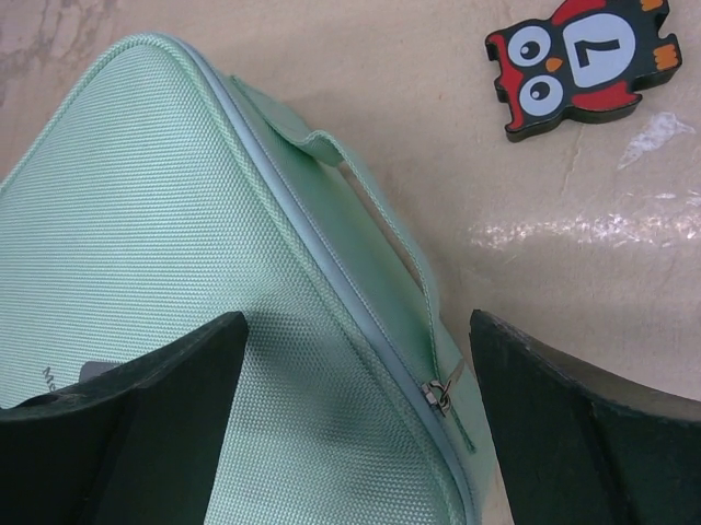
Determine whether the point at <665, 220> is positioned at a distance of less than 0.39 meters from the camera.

Yes

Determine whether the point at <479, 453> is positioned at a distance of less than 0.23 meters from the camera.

Yes

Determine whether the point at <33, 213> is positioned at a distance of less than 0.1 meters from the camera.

No

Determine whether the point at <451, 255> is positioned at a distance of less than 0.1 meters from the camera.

No

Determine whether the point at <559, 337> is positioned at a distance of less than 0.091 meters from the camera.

No

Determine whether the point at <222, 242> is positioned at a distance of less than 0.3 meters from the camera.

Yes

